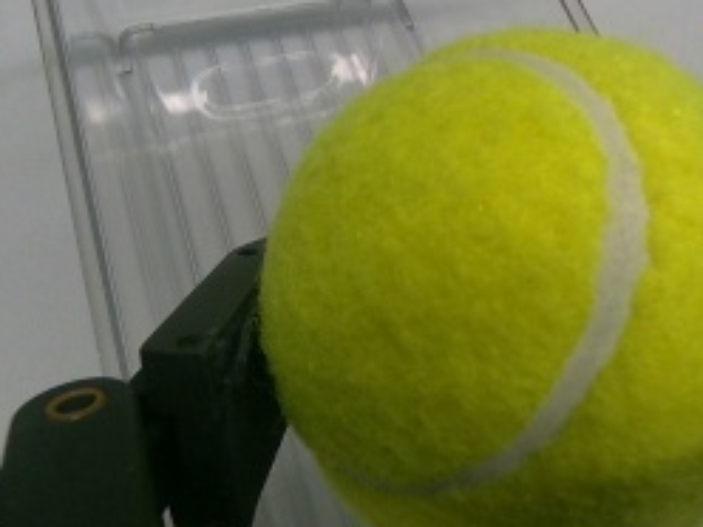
Input: What's the depth of pixel (120, 69) in this frame in inches? No need to be exact.
Output: 8
Input: What's the distance to pixel (276, 46) from the camera position in inches? No need to be exact.
Output: 8
Input: Check whether the distance from the camera to pixel (66, 225) is below 10 inches.
Output: yes
Input: Please give distance of pixel (276, 46) from pixel (131, 185). Measure in inches. No need to be exact.
Output: 3
Input: From this vantage point, how far off is pixel (171, 270) in inches? No need to be exact.
Output: 7
Input: What's the camera depth reading for pixel (143, 148) in inches? No need to be exact.
Output: 8
